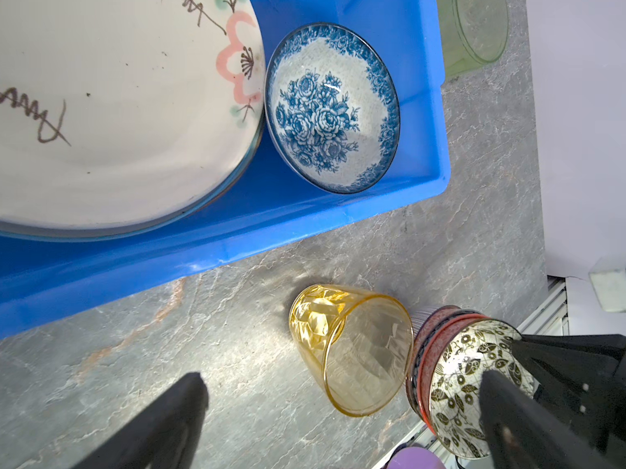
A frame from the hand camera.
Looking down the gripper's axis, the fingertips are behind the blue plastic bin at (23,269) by 0.081 m.
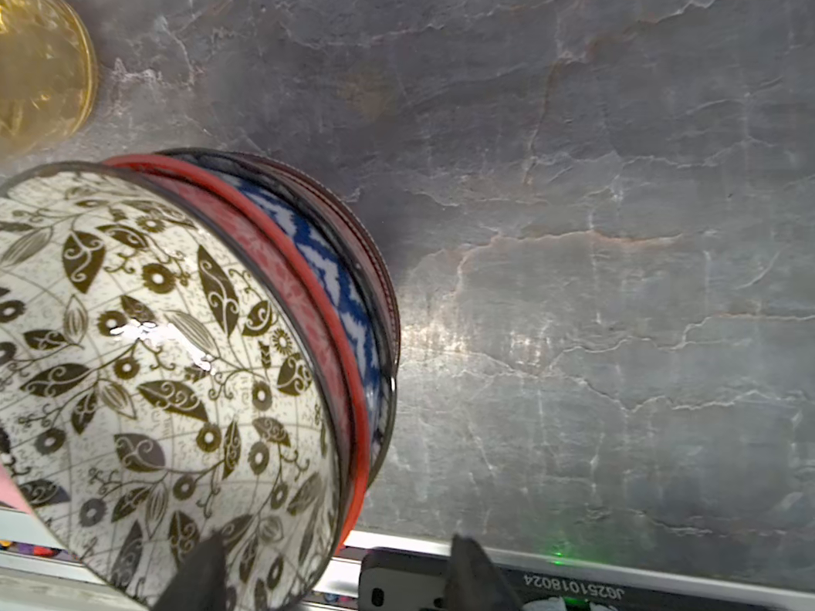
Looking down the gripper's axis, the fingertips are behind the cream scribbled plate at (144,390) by 0.081 m.
